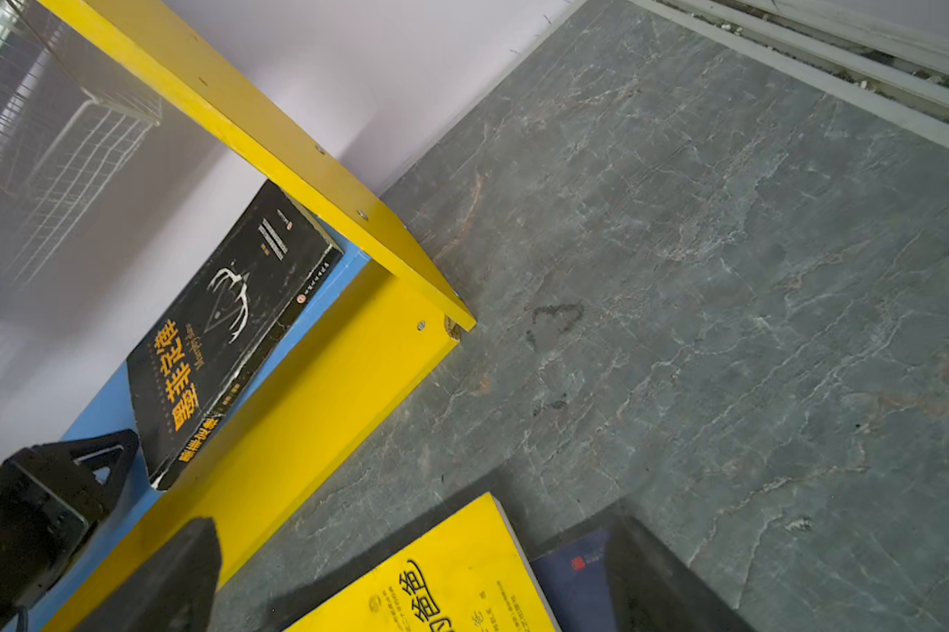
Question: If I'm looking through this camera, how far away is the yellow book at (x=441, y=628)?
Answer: 28.3 cm

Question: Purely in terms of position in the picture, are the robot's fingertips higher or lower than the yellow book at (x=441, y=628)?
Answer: Higher

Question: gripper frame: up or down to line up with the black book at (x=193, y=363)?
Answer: Down

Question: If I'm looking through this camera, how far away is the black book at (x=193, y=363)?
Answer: 36.7 cm

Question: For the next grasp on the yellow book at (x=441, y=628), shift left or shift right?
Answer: Right

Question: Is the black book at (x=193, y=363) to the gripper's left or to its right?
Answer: Left

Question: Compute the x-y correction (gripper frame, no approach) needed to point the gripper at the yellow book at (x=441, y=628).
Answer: Right: 2.1 cm / down: 21.9 cm

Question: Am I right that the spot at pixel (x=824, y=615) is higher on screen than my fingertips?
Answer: No

